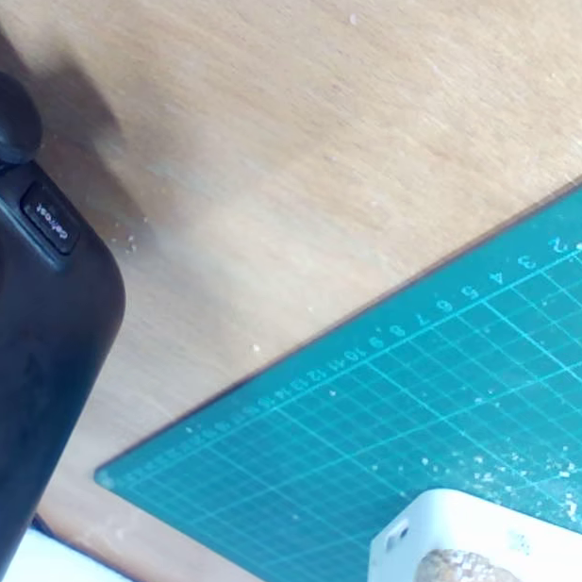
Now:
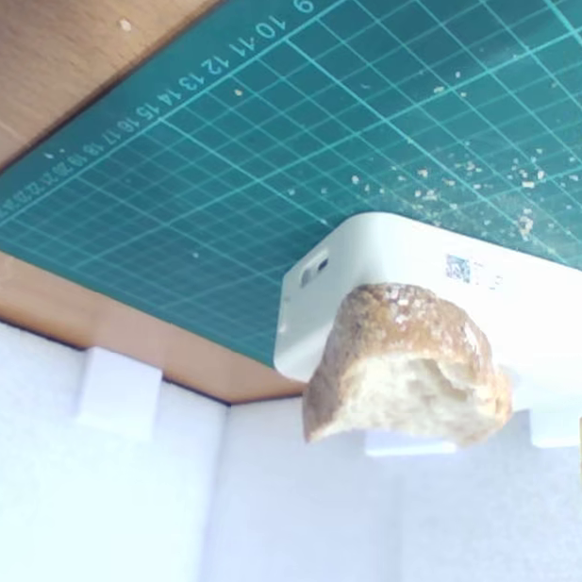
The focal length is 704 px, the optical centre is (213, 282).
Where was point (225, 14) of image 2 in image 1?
[324, 345]
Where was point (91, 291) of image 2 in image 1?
[202, 546]
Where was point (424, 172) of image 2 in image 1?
[478, 458]
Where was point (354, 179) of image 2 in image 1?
[424, 461]
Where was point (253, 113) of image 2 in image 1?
[344, 408]
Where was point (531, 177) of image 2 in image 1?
[565, 468]
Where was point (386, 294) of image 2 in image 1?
[452, 559]
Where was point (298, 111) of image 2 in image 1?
[377, 408]
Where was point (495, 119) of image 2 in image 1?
[526, 423]
